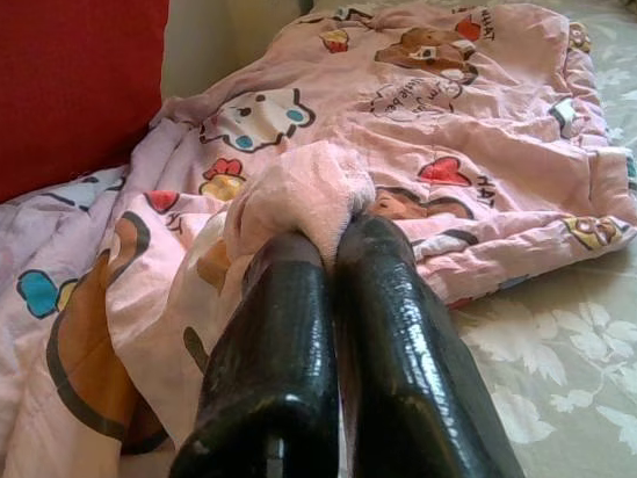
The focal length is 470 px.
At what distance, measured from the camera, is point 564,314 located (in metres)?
0.469

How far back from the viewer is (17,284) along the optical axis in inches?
16.14

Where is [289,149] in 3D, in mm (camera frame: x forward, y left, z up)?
(667, 43, 129)

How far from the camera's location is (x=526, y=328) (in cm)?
45.8

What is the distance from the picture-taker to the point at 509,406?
404mm

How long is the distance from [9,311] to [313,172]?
404mm

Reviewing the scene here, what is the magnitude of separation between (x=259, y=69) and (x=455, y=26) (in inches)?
16.22

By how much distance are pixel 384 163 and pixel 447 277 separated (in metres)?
0.242

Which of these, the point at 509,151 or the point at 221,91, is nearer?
the point at 509,151

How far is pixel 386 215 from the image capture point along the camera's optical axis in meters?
0.545

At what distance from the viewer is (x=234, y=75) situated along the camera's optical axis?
32.79 inches

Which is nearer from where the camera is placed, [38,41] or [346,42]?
[38,41]

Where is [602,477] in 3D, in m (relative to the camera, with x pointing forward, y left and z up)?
(0.361, -0.220, -0.185)

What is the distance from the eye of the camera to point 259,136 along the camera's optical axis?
2.277 ft

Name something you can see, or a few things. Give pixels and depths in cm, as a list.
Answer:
- blanket (292, 200): 9.1 cm

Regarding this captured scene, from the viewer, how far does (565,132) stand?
2.160ft

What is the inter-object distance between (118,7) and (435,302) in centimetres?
64.2

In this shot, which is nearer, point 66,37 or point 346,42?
point 66,37
